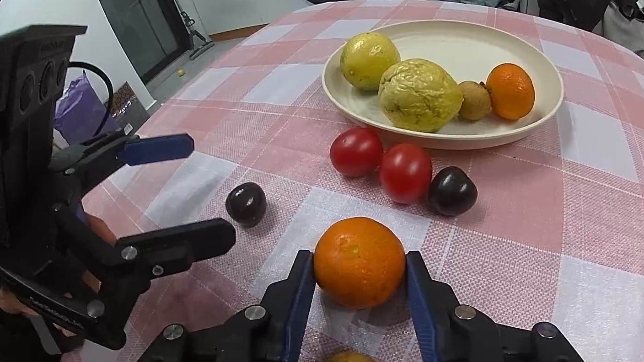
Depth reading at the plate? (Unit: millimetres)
237

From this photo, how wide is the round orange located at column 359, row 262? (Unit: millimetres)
36

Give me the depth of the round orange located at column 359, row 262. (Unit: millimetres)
102

